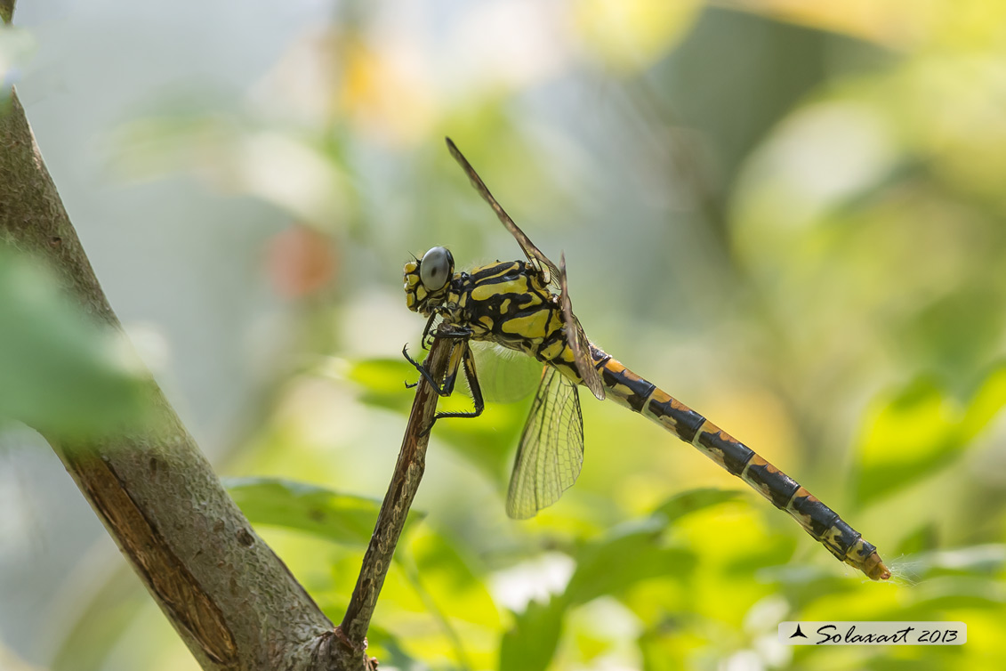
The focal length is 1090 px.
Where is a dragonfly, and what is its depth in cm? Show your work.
Position in the image: (567, 367)
Edge pixels: (406, 267), (889, 577)
Span in pixels = sqrt((889 - 406)**2 + (577 - 267)**2) = 574 px
Physical span ~ 4.8 cm
Depth = focal length * physical span / span in pixels = 1090 * 4.8 / 574 = 9.1 cm
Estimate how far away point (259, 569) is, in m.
0.06
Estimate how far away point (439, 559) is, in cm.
7.5
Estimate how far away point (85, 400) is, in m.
0.04
